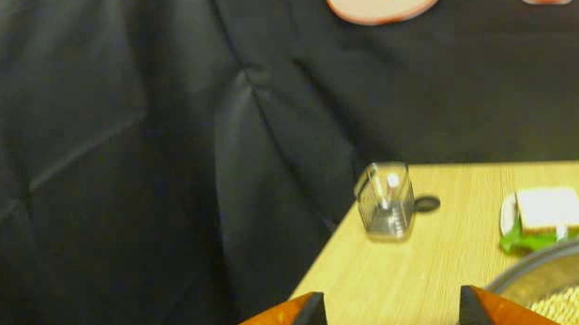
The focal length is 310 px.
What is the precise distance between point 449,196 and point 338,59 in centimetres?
35.7

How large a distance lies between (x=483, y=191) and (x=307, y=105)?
0.409m

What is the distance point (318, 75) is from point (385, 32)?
16.7 cm

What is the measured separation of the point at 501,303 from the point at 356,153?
1.910 ft

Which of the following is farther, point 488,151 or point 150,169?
point 150,169

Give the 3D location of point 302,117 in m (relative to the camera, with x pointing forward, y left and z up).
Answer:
(0.652, -0.026, 0.111)

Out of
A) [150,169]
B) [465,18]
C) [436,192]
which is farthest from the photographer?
[150,169]

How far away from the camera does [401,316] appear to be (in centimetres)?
31.7

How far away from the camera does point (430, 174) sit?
21.80 inches

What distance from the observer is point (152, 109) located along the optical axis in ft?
2.306

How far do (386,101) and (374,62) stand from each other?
0.089 m

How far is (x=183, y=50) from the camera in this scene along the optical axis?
70.0cm

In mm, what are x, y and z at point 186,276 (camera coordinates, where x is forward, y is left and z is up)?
(676, 278, -314)

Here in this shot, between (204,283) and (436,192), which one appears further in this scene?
(204,283)

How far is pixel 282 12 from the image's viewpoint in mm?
538

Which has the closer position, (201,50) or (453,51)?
(453,51)

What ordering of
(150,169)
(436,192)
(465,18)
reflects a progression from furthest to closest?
(150,169), (436,192), (465,18)

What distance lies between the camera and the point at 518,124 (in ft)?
1.340

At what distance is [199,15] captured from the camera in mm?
641

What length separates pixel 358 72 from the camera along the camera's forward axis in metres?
0.522

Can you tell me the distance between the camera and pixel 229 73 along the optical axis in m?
0.723

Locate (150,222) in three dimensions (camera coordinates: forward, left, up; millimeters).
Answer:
(657, 344, -157)

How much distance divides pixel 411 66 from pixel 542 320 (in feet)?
1.591
